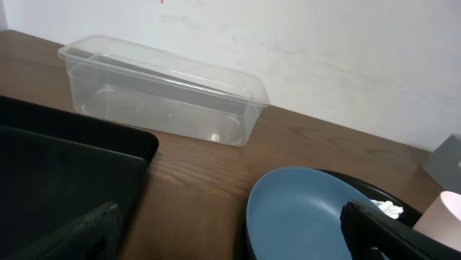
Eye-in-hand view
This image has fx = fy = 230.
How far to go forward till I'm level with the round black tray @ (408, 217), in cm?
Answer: about 19.9 cm
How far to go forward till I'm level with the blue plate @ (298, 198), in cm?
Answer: about 18.2 cm
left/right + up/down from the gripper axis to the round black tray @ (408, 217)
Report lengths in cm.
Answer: right by 28.0 cm, down by 21.4 cm
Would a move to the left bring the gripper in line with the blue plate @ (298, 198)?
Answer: no
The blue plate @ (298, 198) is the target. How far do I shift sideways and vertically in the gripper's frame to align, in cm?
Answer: right by 9.3 cm, down by 15.9 cm
